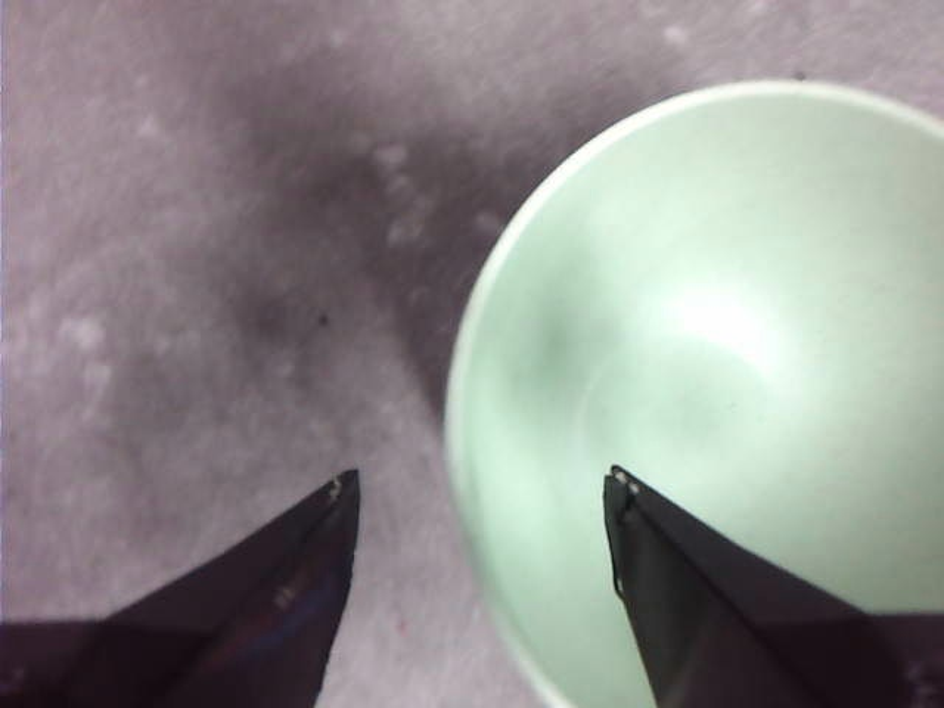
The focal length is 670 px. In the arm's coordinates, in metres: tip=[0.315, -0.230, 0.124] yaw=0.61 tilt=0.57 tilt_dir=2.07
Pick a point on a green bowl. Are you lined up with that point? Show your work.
Green bowl: pixel (705, 313)
Going straight down, the gripper lands at: (480, 490)
Offset right in the picture ≈ 0.080 m
Offset up in the picture ≈ 0.058 m
Picture right, in the arm's axes = (cos(yaw), sin(yaw)) = (cos(0.61), sin(0.61)) = (0.820, 0.573)
Picture up, in the arm's axes = (-sin(yaw), cos(yaw)) = (-0.573, 0.820)
Move = offset right · picture right + offset up · picture up = 0.080 · (0.820, 0.573) + 0.058 · (-0.573, 0.820) = (0.032, 0.093) m
Target = tip + move = (0.315, -0.230) + (0.032, 0.093) = (0.347, -0.137) m
Length of the move = √(0.032² + 0.093²) = 0.098 m
Lined up (within 0.02 m)? 0.098 ≥ 0.02, so no
